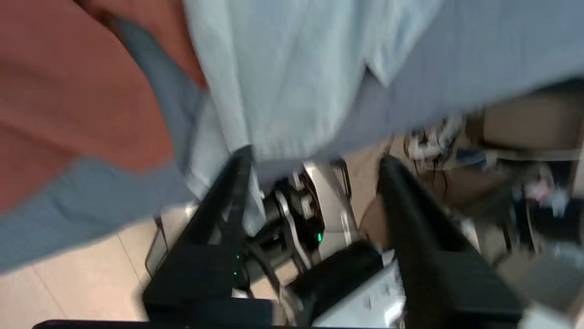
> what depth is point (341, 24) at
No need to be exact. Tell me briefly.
34 cm or so.
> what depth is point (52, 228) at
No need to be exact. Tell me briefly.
29 cm or so.
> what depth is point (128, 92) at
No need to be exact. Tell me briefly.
25 cm or so.
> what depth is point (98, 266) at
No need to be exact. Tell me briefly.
91 cm or so.
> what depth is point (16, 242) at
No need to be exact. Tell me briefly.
28 cm or so.
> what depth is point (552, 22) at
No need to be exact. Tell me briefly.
57 cm or so.
